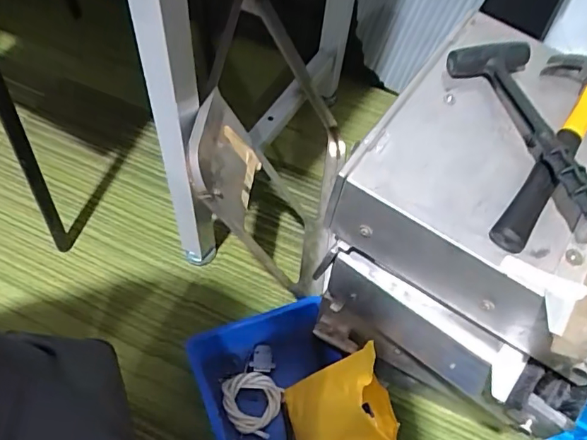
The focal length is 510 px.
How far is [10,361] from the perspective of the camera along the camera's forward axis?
10.63 inches

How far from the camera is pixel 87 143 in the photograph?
1.022 meters

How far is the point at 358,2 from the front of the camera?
981mm

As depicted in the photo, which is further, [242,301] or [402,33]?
[402,33]

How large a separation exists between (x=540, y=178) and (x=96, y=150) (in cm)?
84.6

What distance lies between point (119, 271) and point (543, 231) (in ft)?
2.177

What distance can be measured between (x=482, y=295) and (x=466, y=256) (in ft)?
0.162

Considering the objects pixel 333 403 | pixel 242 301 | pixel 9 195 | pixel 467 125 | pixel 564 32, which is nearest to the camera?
pixel 467 125

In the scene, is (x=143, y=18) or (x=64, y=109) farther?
(x=64, y=109)

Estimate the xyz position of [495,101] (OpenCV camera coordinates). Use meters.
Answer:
(0.186, -0.109, 0.476)

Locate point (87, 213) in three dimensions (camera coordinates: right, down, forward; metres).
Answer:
(-0.373, -0.011, 0.921)

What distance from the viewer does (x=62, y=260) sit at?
852mm

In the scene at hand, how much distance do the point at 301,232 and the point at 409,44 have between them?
451mm

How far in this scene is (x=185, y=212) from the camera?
774 millimetres

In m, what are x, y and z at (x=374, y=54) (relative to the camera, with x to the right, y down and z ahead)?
(0.169, -0.343, 1.081)

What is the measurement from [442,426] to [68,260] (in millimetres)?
649

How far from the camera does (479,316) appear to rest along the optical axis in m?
0.450

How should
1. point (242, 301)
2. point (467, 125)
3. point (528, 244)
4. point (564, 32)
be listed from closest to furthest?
1. point (528, 244)
2. point (467, 125)
3. point (242, 301)
4. point (564, 32)

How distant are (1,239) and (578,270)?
34.12 inches

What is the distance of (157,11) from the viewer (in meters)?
0.448

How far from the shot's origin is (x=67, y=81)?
116.3 centimetres

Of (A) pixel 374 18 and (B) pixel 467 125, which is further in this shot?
(A) pixel 374 18

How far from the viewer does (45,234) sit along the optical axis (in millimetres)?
875
